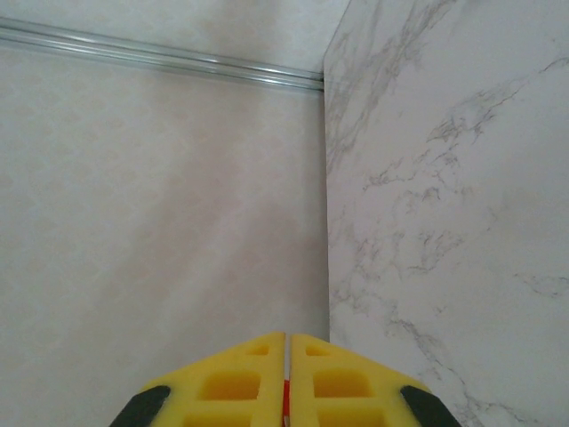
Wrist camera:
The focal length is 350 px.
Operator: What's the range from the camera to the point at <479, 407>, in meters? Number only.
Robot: 0.241
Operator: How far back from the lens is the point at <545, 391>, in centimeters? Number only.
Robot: 19.7
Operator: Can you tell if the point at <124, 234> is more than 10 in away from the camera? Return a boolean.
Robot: True
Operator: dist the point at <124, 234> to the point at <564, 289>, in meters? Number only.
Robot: 0.571
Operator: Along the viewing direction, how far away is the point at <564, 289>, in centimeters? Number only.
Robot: 19.0
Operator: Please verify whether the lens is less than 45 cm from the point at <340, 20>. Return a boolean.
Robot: False
